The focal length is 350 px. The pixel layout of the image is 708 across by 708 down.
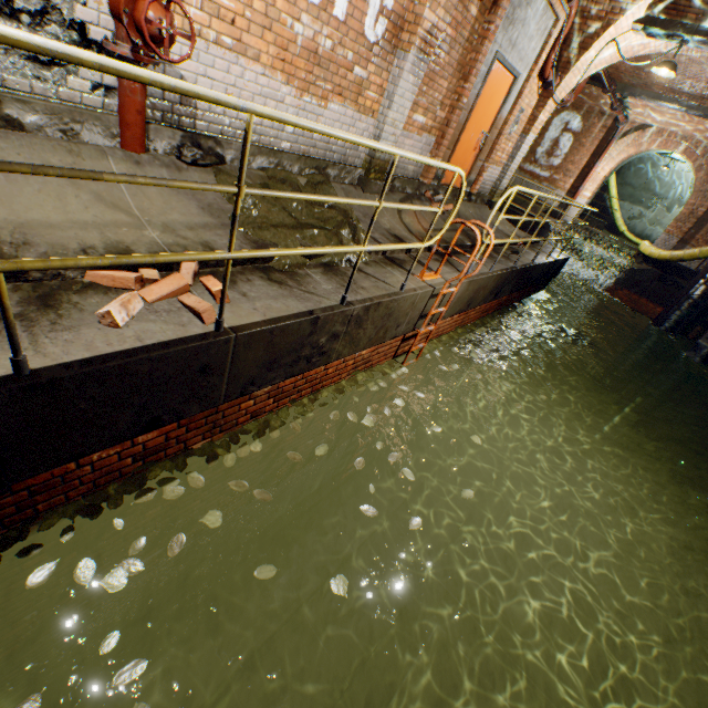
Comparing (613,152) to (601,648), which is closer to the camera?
(601,648)

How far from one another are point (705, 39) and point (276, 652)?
12.2m

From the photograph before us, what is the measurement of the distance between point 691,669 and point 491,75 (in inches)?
486

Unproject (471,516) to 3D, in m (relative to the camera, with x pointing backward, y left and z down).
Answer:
(-8.42, -2.80, 3.86)

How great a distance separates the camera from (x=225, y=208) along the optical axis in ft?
11.7

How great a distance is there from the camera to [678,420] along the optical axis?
45.0 feet

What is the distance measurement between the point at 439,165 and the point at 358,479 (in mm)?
6030

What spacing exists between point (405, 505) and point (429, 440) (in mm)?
2008

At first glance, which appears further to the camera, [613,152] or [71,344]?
[613,152]

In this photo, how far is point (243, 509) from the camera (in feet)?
15.2

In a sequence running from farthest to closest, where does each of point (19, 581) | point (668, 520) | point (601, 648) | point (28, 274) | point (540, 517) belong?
point (668, 520), point (540, 517), point (601, 648), point (19, 581), point (28, 274)

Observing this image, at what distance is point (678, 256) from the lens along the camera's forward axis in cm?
1255

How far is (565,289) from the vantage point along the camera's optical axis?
15234mm

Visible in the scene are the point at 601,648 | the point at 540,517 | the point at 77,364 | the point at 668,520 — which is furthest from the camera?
the point at 668,520

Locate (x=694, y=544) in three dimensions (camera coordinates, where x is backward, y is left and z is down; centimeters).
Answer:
(-1015, -975, 547)

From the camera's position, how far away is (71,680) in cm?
377

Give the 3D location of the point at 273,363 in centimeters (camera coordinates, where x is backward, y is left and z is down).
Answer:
(-294, 67, 8)

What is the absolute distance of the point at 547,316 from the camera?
16.0 m

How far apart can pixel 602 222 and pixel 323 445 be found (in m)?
22.8

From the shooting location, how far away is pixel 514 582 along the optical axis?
25.1 feet

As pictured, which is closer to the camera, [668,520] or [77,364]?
[77,364]

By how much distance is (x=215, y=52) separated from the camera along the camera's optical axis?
3312 millimetres

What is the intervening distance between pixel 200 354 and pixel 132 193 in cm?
179
